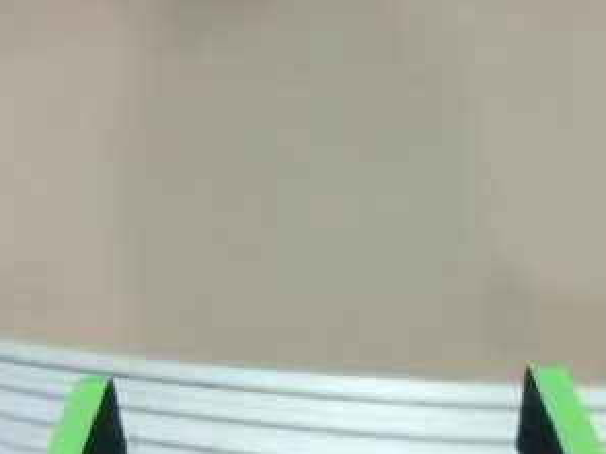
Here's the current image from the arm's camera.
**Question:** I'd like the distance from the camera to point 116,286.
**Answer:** 0.527 m

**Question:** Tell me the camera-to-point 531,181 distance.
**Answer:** 0.449 m

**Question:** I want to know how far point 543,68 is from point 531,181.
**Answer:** 0.072 m

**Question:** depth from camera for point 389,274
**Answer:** 0.474 m

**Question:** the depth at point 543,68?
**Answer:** 0.445 m

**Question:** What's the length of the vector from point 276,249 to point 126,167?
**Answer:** 0.126 m

